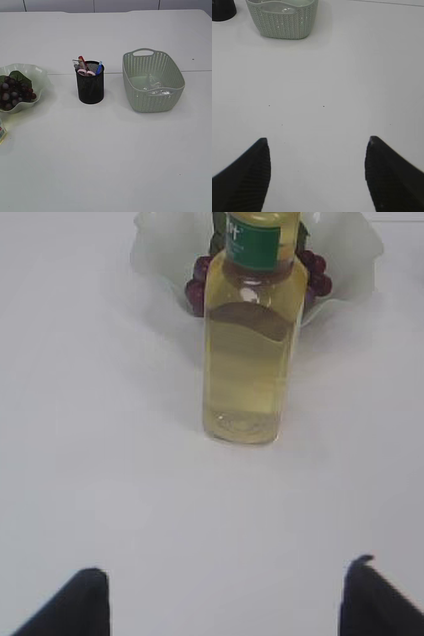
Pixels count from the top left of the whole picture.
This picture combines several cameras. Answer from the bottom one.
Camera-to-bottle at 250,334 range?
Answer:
36.8 cm.
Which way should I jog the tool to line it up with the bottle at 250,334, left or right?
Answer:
Right.
